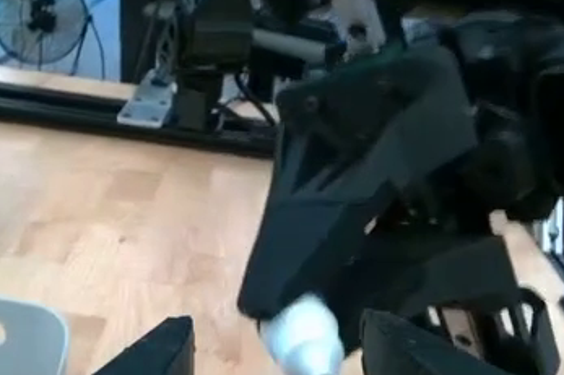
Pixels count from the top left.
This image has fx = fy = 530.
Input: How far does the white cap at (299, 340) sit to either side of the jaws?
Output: Right 0.7 cm.
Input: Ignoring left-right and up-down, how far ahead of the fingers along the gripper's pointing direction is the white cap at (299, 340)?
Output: 1.2 cm.
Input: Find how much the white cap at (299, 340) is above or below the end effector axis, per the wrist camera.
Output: Down 1.0 cm.
